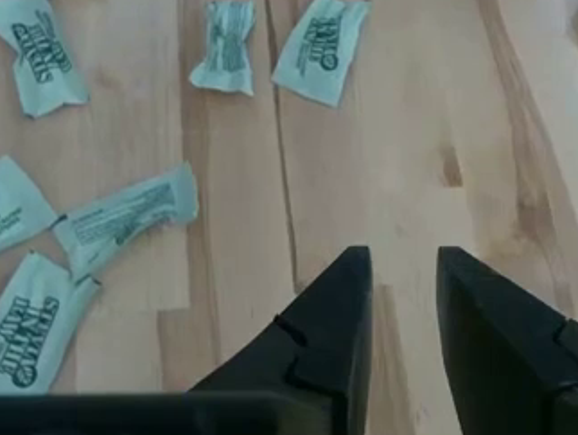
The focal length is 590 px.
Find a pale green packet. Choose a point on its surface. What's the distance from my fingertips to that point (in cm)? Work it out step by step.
Where the fingertips would meet: at (418, 278), depth ≈ 10.9 cm
Pale green packet: at (96, 229), depth ≈ 24.1 cm
Forward = object depth − fingertip depth = 24.1 − 10.9 = 13.2 cm
Right of the fingertips ≈ -12.0 cm
Down from the fingertips ≈ 0.2 cm
Distance = √(forward² + right² + down²) = √(13.2² + (-12.0)² + 0.2²) = 17.8 cm
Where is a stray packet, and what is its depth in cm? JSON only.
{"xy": [2, 211], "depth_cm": 23.6}
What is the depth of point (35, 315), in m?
0.225
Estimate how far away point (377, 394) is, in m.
0.244
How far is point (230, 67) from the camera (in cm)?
27.3
